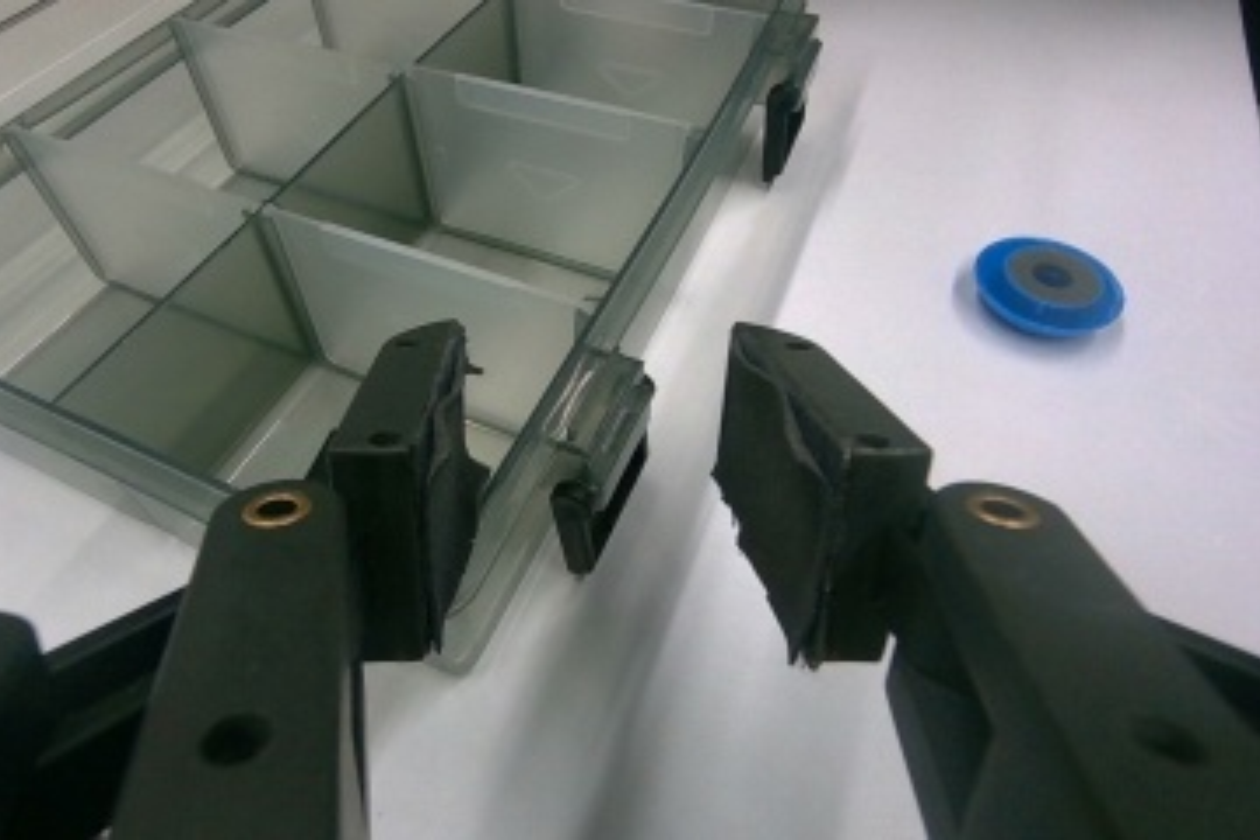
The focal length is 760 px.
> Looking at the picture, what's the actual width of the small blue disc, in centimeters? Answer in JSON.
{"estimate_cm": 3}
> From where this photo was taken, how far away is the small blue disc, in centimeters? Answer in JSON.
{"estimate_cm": 16}
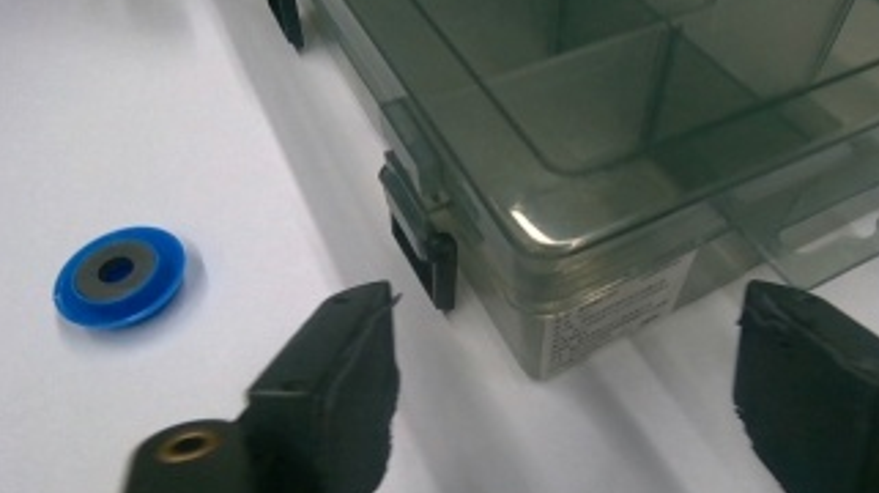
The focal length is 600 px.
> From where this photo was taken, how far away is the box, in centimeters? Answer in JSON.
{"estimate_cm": 12}
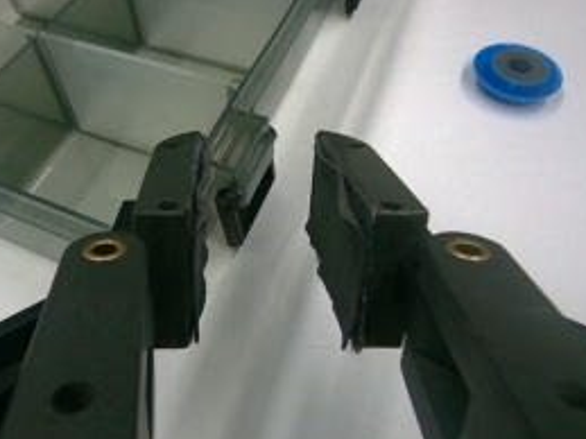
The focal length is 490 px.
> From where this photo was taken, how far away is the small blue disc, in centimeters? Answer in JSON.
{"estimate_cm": 17}
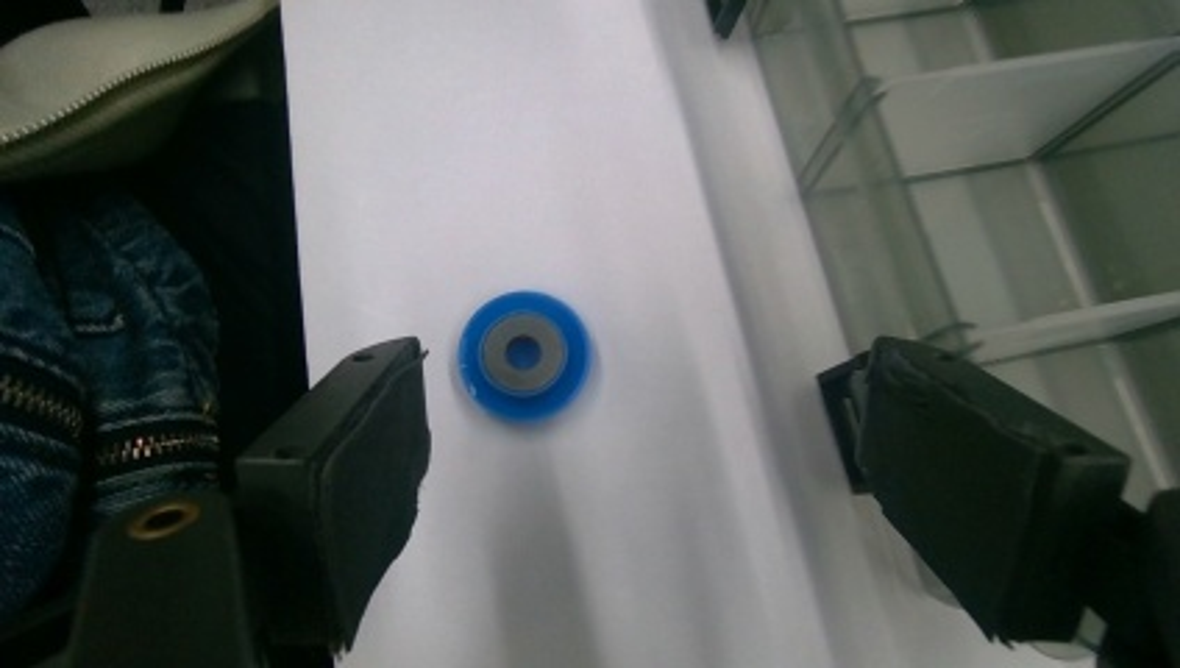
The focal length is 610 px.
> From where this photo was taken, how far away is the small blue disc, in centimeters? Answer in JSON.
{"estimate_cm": 13}
